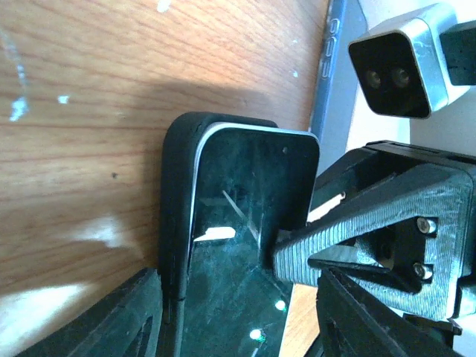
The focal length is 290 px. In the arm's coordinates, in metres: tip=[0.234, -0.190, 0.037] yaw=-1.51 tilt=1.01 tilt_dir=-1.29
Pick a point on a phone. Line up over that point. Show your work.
Phone: pixel (251, 171)
Where the gripper would land: (207, 273)
Error right in the image ≈ 0.020 m
Error up in the image ≈ 0.034 m
Image right, in the arm's axes = (cos(yaw), sin(yaw)) = (cos(-1.51), sin(-1.51)) = (0.061, -0.998)
Image up, in the arm's axes = (-sin(yaw), cos(yaw)) = (0.998, 0.061)
Move = error right × image right + error up × image up = 0.020 × (0.061, -0.998) + 0.034 × (0.998, 0.061) = (0.035, -0.018) m
Goal = tip + move = (0.234, -0.190) + (0.035, -0.018) = (0.269, -0.208) m
Distance to move = √(0.035² + (-0.018)²) = 0.039 m
Lined up already (within 0.02 m)? 0.039 ≥ 0.02, so no
